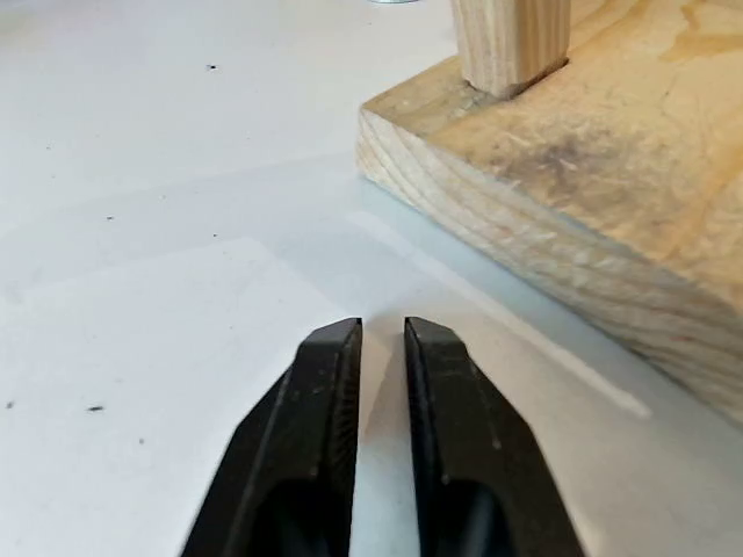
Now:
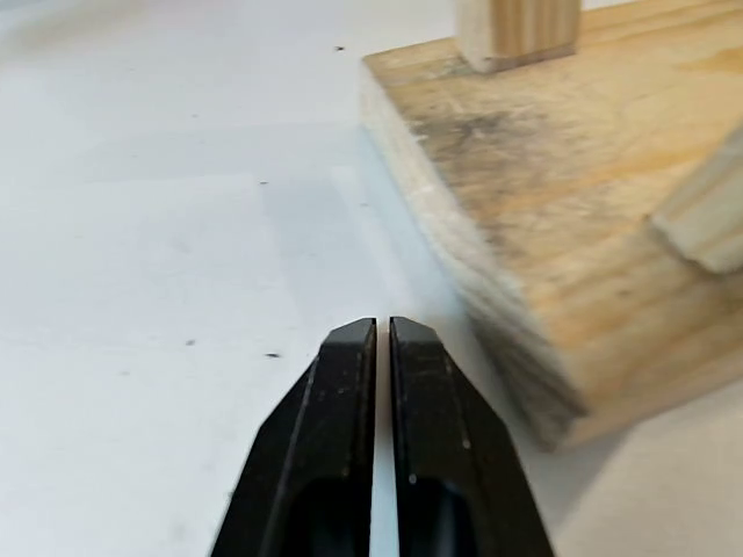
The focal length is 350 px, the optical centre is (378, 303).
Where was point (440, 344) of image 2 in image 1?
on the gripper
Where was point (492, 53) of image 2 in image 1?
moved
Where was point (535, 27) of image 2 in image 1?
moved
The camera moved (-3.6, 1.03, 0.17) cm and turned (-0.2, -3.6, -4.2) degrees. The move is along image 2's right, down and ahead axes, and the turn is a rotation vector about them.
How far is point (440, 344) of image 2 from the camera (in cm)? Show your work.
Match in image 1: it moves with the camera, so can't triangulate
Depth by eye ≈ 8.4 cm
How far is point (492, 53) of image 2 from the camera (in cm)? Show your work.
Match in image 1: it moved, so can't triangulate
Depth by eye ≈ 11.7 cm
